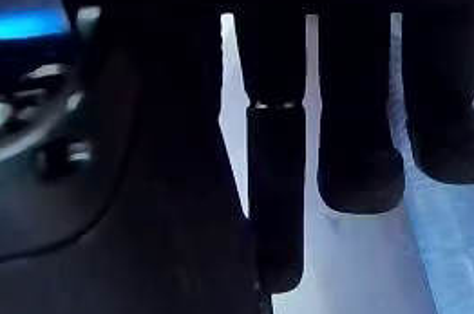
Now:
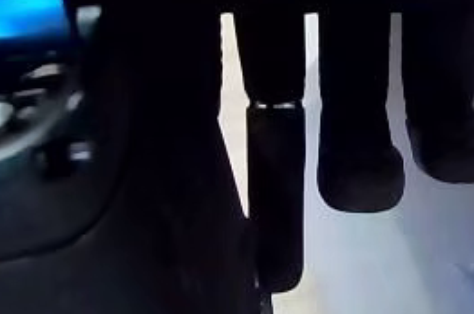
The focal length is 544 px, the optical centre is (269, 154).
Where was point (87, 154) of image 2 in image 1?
on the gripper
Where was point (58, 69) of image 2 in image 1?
on the gripper
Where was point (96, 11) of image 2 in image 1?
on the gripper
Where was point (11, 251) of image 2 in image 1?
on the gripper
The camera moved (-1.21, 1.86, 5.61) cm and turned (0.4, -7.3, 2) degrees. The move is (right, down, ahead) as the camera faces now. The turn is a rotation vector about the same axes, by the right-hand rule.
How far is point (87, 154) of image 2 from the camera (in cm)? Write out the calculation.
Match in image 1: it moves with the camera, so can't triangulate
Estimated depth ≈ 4.6 cm
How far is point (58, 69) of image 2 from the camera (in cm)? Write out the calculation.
Match in image 1: it moves with the camera, so can't triangulate
Estimated depth ≈ 4.9 cm
